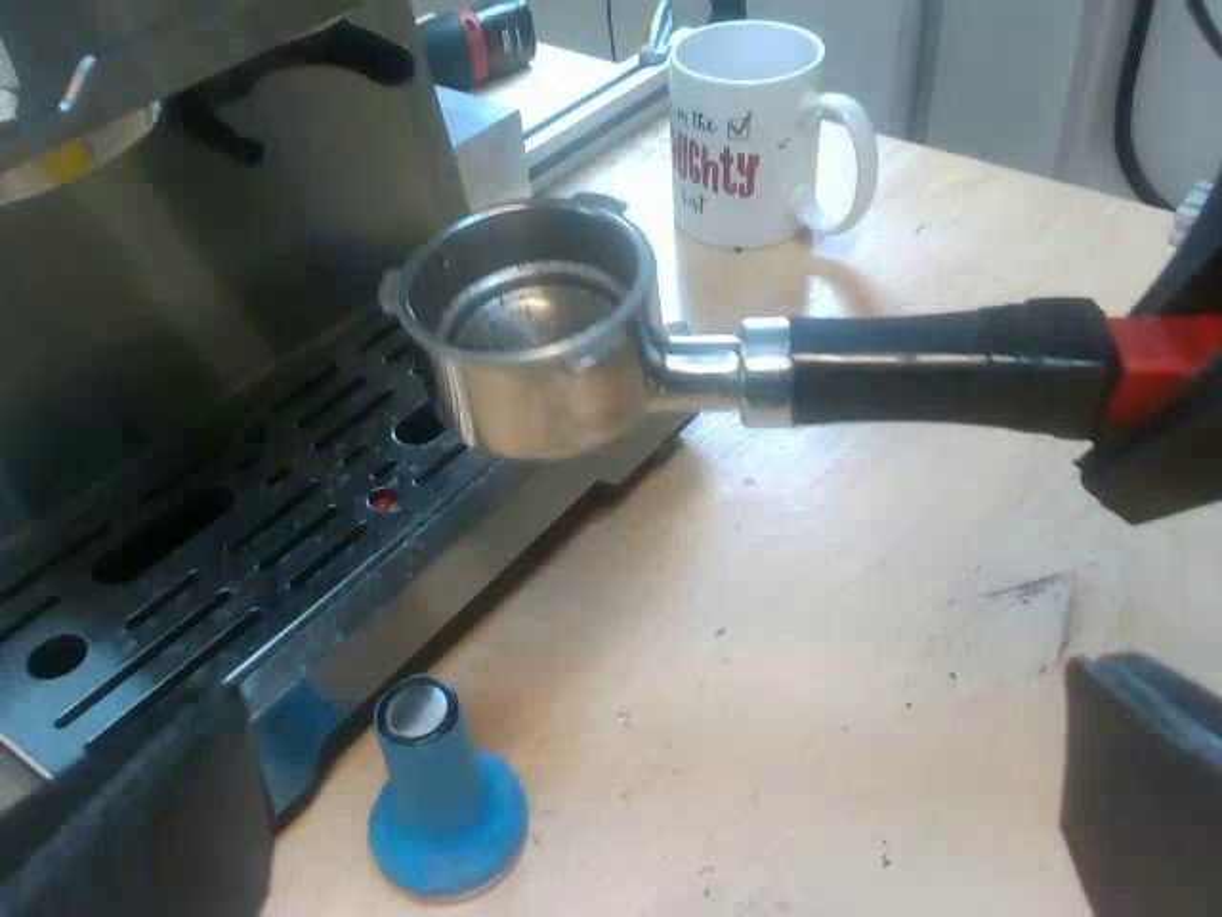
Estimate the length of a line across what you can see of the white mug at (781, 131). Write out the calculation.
Real size ≈ 10.2 cm
Endpoints: (673, 136), (872, 127)
Size in pixels = √((872 - 673)² + (136 - 127)²) = 199 px
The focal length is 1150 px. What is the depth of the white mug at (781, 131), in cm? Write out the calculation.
Depth = focal length × real size / size in pixels = 1150 × 10.2 / 199 = 58.9 cm
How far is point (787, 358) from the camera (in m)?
0.271
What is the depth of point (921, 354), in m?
0.264
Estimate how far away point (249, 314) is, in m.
0.459
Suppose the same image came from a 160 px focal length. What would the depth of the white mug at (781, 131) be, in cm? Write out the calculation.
Depth = focal length × real size / size in pixels = 160 × 10.2 / 199 = 8.2 cm
